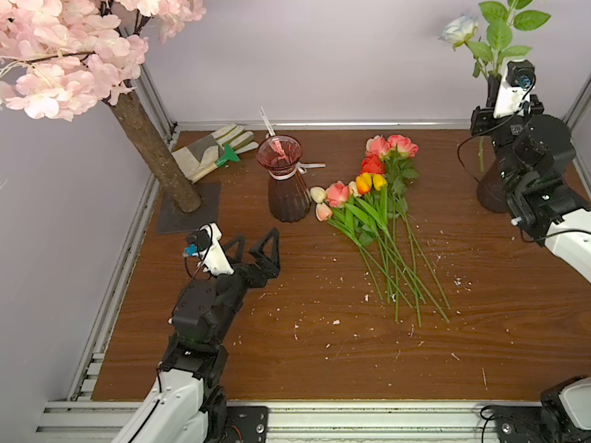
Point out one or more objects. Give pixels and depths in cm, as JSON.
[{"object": "orange yellow tulip", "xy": [367, 183], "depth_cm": 105.1}, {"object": "dark pink vase with ribbon", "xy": [289, 199], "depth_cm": 96.5}, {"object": "small green garden tool", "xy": [229, 154], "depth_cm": 112.8}, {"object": "dark tree base plate", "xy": [171, 220], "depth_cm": 104.4}, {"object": "beige gardening gloves", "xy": [190, 158], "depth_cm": 116.8}, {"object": "pink tulip", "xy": [338, 193], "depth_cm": 103.0}]
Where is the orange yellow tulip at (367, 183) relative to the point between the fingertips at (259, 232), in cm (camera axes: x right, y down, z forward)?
22.1, -8.3, 24.2
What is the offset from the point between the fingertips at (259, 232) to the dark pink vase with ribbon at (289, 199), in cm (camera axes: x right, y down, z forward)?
3.9, -5.1, 15.5
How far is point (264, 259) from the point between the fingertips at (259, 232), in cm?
10.0
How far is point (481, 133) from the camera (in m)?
0.66
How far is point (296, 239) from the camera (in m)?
1.01
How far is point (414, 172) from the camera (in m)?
1.11
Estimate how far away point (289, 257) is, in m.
0.97
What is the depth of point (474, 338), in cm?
85.8
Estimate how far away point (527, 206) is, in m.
0.58
